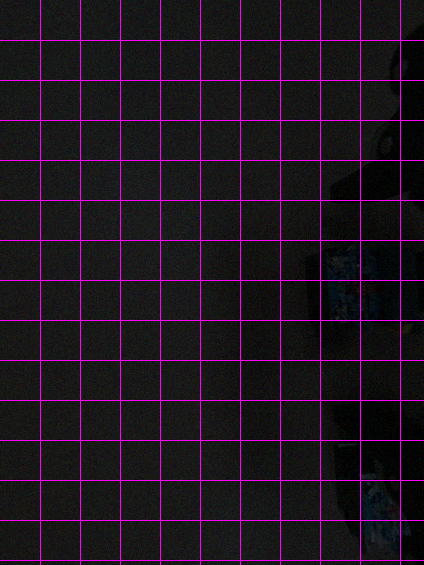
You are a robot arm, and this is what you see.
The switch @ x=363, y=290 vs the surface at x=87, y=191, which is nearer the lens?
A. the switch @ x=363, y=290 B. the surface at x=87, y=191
A. the switch @ x=363, y=290
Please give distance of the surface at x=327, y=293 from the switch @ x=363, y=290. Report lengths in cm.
1.5 cm
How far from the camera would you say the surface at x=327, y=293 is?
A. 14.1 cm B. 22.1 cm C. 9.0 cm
A. 14.1 cm
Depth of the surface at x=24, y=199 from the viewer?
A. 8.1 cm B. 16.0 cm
B. 16.0 cm
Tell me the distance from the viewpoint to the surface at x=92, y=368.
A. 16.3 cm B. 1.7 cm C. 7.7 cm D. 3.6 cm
A. 16.3 cm
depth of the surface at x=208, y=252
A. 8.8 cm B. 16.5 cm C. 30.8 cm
B. 16.5 cm
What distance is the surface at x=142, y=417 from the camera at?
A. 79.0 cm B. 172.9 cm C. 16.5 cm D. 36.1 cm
C. 16.5 cm
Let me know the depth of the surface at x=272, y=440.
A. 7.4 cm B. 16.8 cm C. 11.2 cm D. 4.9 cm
B. 16.8 cm
